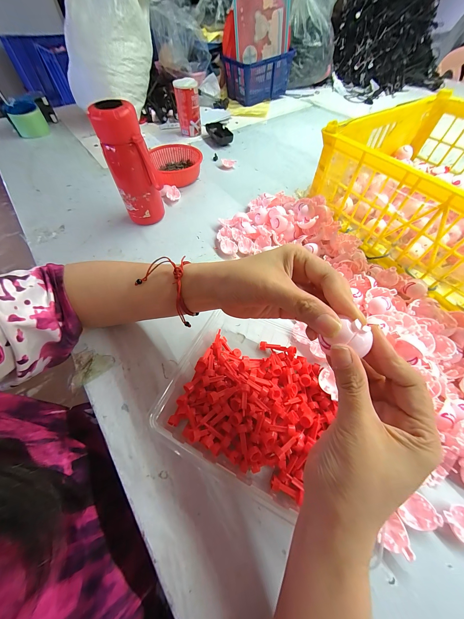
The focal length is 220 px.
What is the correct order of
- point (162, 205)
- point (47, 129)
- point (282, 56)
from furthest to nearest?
point (282, 56), point (47, 129), point (162, 205)

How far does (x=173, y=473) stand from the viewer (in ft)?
0.761

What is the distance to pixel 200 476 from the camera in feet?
0.754

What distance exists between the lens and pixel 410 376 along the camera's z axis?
5.64 inches

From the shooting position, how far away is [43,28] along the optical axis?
5.348ft

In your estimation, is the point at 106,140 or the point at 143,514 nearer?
the point at 143,514

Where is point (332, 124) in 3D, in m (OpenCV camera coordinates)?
(0.159, -0.291, 0.346)

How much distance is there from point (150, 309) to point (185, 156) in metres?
0.497

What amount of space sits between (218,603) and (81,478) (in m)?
0.180

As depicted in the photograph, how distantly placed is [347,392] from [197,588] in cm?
21.8

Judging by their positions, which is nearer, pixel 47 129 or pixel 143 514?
pixel 143 514

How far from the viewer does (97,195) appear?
0.510m

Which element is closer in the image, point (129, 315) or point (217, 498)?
point (217, 498)

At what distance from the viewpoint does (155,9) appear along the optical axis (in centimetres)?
62.7

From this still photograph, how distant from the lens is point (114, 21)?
552 millimetres

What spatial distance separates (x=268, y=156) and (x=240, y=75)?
392 mm

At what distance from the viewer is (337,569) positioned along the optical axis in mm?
128

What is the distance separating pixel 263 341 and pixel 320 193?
31.6 cm

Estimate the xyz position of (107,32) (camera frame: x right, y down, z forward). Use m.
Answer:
(-0.315, -0.701, 0.557)

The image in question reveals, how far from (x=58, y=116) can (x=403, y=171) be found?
3.299 feet

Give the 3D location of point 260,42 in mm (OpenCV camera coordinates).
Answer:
(94, -883, 729)

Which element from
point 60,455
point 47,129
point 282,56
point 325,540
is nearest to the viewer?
point 325,540

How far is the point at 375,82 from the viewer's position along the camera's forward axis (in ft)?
2.709
